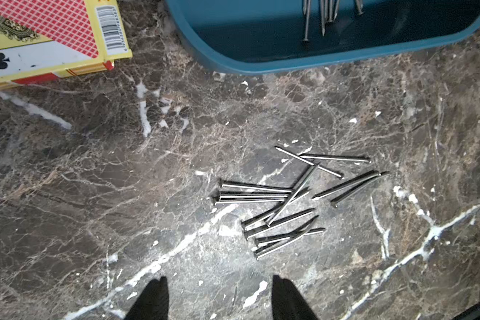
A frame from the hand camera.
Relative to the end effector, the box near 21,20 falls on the left.
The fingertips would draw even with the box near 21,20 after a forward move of one hundred eight millimetres.
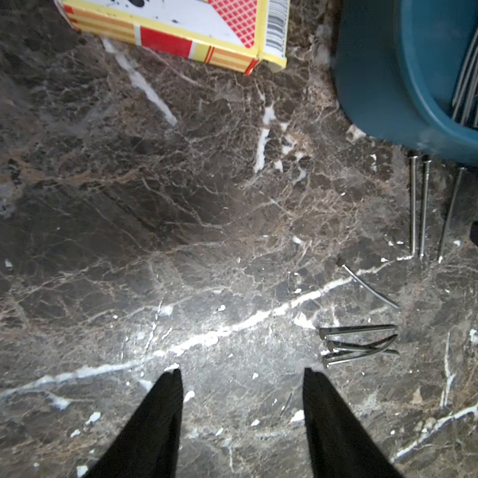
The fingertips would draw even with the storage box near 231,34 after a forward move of one hundred millimetres.
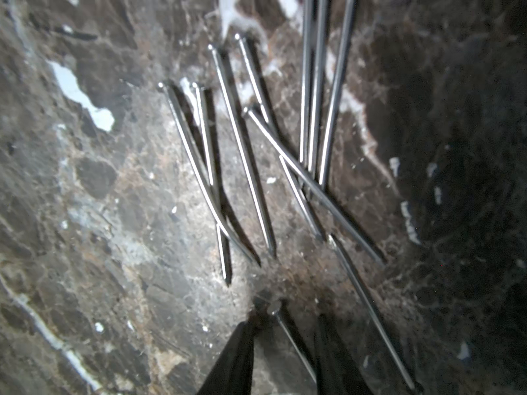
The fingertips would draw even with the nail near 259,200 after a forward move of fourteen millimetres.
